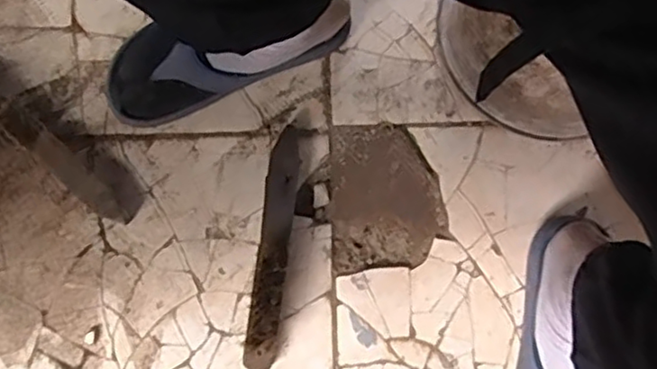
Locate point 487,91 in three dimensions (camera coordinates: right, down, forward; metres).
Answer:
(0.123, -0.073, 0.517)

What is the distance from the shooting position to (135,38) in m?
0.654

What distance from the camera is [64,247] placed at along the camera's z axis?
65.3cm

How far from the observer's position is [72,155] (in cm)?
65.8

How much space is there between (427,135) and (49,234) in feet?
1.291

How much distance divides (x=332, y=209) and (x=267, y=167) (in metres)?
0.078

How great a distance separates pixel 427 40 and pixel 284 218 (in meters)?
0.234

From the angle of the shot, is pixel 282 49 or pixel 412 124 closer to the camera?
pixel 282 49

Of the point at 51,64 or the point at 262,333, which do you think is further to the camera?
the point at 51,64

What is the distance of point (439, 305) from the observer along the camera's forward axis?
65.5 cm

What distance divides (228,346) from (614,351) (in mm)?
351

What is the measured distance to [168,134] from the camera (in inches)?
26.27

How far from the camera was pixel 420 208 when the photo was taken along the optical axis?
671 millimetres

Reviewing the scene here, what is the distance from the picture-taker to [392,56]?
67.5 centimetres

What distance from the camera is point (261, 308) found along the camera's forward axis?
61.6 cm

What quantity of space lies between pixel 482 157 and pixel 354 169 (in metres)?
0.128

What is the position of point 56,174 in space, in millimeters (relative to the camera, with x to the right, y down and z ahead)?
(-271, -10, 646)

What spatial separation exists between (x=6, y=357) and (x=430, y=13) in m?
0.542

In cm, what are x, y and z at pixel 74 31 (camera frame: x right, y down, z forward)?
(-27.1, -16.3, 68.6)

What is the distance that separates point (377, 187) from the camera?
0.675 meters
